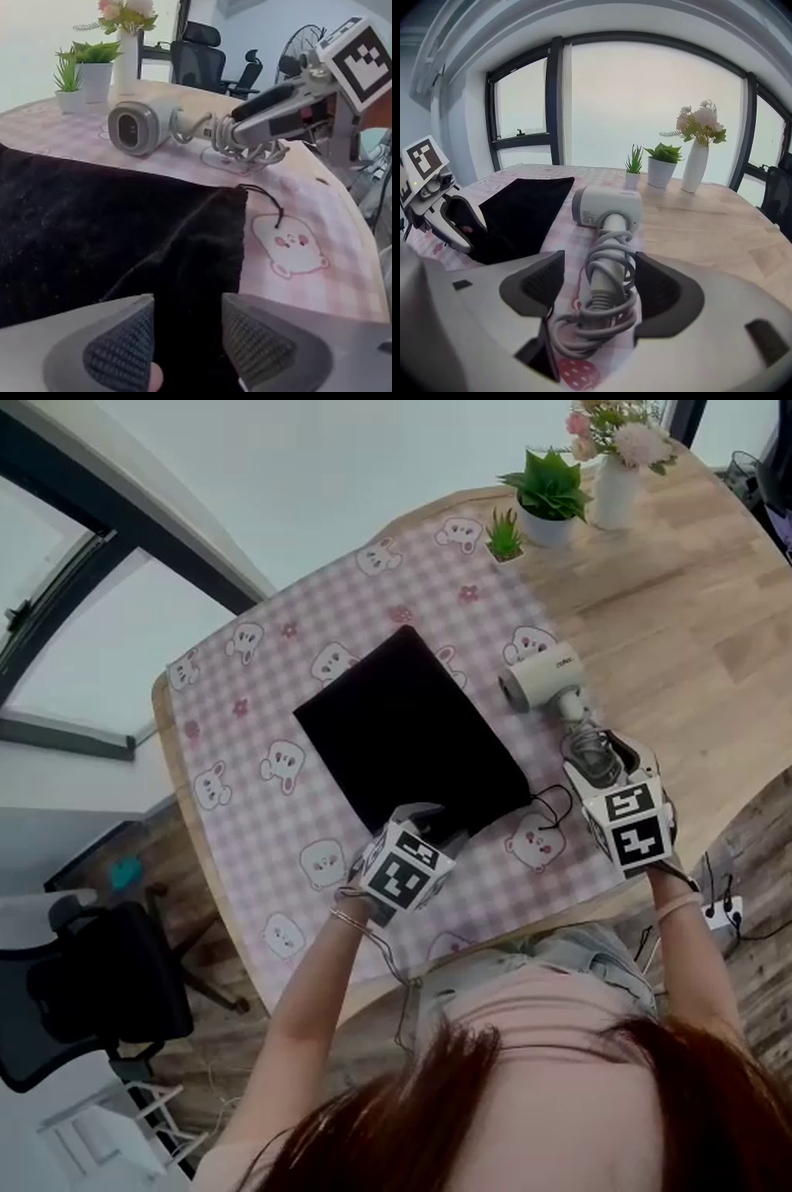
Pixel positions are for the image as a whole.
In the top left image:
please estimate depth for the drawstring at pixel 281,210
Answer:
Close to 21.5 cm.
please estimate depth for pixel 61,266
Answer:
Close to 10.6 cm.
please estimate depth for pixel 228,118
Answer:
Close to 24.1 cm.
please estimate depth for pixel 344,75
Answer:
Close to 12.5 cm.
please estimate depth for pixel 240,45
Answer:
Close to 234.9 cm.
